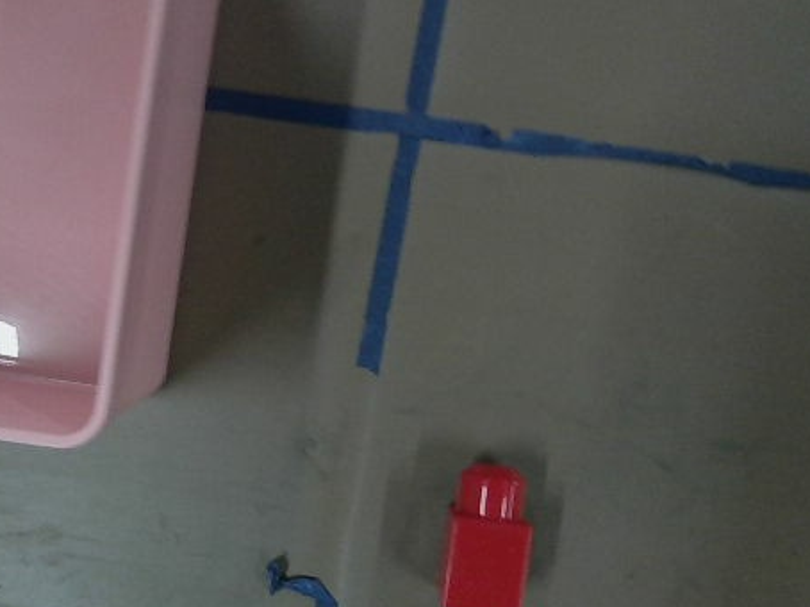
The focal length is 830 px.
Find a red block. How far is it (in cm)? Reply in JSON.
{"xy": [491, 540], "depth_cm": 32.3}
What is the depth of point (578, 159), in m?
0.341
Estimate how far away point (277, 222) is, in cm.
35.1
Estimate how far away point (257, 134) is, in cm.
34.9
